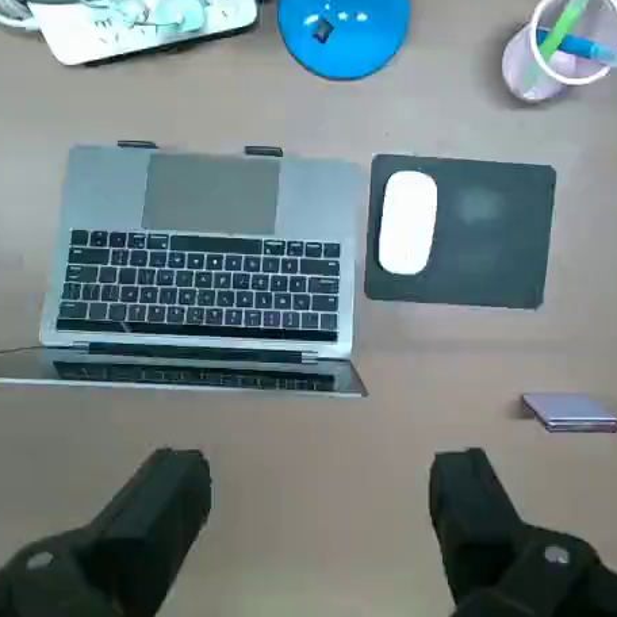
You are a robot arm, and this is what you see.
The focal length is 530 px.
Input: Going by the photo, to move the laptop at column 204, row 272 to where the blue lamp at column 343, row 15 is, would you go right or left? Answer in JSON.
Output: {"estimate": "right"}
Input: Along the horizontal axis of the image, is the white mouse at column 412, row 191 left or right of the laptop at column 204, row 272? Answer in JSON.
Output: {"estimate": "right"}
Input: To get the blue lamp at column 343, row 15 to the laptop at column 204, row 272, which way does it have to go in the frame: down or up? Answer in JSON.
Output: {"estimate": "down"}
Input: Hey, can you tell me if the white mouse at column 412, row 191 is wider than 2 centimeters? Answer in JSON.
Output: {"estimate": true}
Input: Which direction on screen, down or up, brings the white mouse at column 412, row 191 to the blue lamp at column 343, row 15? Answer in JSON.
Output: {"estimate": "up"}
